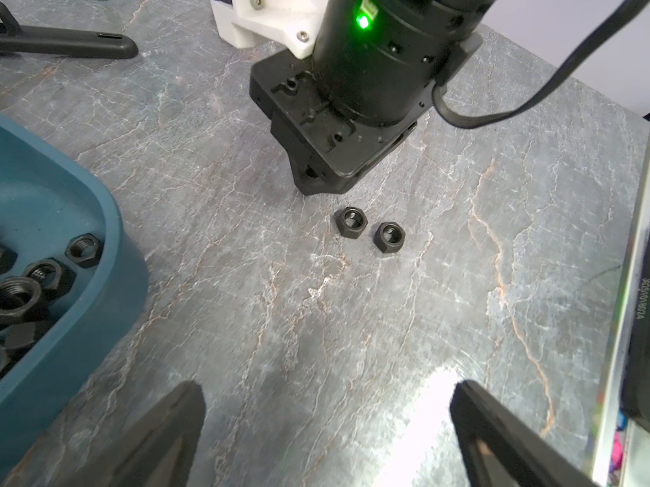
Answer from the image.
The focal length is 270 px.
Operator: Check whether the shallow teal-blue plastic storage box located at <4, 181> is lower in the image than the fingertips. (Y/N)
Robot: N.
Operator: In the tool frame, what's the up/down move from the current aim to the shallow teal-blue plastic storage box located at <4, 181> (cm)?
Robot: 3.8 centimeters up.
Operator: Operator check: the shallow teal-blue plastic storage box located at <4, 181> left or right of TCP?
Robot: Left.
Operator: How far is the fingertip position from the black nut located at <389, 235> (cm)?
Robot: 14.7 centimeters.
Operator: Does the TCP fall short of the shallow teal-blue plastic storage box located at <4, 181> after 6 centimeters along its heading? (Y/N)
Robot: Y.
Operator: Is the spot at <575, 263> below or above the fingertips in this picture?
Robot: Above.
